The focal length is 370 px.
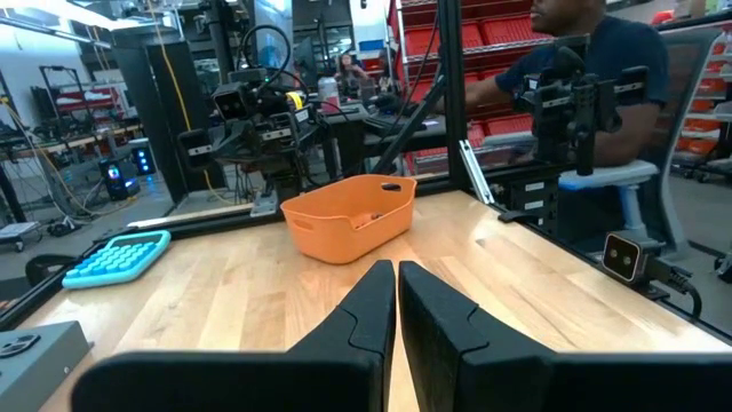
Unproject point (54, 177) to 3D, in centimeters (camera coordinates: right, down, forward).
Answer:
(-351.3, -35.7, 409.1)

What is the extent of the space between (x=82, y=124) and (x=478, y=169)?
190.15 inches

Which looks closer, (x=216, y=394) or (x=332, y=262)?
(x=216, y=394)

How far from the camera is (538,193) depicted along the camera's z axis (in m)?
0.823

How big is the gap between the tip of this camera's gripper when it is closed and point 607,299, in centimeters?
36.9

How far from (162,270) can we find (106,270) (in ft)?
0.244

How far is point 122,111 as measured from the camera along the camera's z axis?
431.3 centimetres

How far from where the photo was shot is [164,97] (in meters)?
3.536

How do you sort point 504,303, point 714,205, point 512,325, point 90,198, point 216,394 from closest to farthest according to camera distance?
point 216,394
point 512,325
point 504,303
point 714,205
point 90,198

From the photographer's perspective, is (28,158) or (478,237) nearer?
(478,237)

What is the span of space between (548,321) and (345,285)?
23.6 cm

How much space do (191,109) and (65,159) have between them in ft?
6.403

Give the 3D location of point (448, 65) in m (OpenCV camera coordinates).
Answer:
(0.153, -0.276, 0.709)

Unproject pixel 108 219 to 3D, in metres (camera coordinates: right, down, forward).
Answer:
(-2.808, 0.099, 3.951)

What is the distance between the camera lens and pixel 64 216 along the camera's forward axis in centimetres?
396.5

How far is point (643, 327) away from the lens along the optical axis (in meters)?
0.336

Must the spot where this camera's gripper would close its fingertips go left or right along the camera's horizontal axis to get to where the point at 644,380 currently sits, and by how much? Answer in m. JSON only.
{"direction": "right", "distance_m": 0.017}

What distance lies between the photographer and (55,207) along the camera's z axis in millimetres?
4301

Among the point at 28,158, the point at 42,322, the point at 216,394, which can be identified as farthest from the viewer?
the point at 28,158

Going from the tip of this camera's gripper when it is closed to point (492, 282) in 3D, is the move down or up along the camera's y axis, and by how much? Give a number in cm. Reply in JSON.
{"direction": "down", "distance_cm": 6.7}

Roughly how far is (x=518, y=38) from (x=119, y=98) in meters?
4.394

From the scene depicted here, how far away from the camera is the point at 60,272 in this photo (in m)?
0.579

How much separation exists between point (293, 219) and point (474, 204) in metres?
0.353

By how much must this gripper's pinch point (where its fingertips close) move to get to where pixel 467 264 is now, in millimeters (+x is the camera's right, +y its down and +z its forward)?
(118, 53, 376)

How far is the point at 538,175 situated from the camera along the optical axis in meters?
0.809

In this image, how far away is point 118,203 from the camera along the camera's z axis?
4.552 m

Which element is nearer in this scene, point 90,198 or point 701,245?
point 701,245
